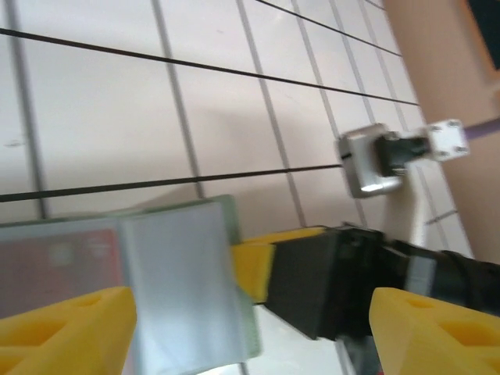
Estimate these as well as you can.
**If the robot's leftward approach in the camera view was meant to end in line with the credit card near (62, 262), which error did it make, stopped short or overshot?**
stopped short

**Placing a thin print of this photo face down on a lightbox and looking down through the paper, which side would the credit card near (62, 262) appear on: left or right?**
right

